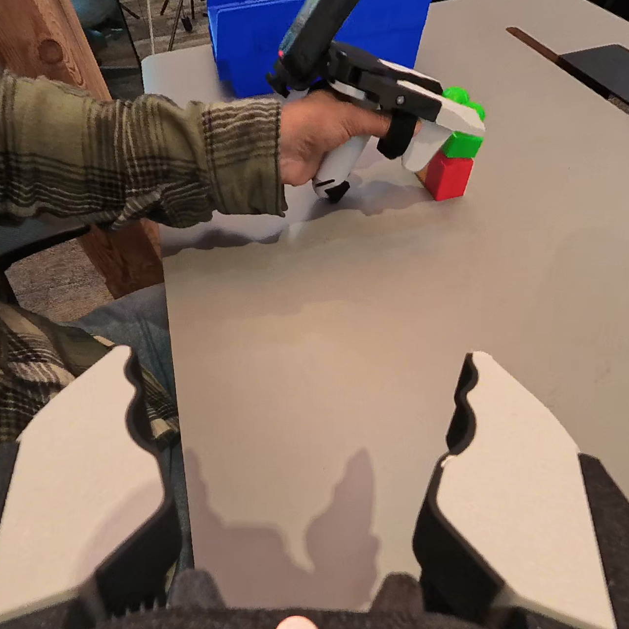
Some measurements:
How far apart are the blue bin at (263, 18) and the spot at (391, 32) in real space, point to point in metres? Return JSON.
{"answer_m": 0.175}
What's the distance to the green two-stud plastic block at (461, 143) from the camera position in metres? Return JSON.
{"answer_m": 0.409}
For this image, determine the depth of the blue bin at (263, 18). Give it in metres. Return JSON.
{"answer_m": 0.551}
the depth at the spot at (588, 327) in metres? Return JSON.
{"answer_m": 0.336}
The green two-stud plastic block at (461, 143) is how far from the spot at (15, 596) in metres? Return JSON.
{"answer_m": 0.446}
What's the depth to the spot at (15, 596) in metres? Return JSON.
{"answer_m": 0.050}
